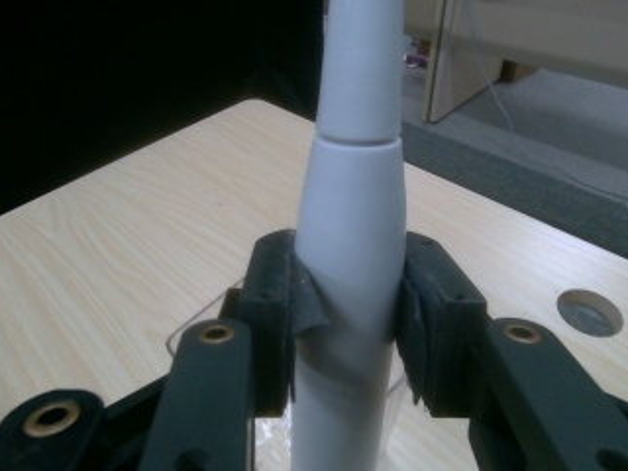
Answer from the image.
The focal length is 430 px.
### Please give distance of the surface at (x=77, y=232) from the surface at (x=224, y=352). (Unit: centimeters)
47.9

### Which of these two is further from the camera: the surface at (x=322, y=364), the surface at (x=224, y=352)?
surface at (x=322, y=364)

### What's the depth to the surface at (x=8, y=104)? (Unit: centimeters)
57.5

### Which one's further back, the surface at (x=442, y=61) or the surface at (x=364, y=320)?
surface at (x=442, y=61)

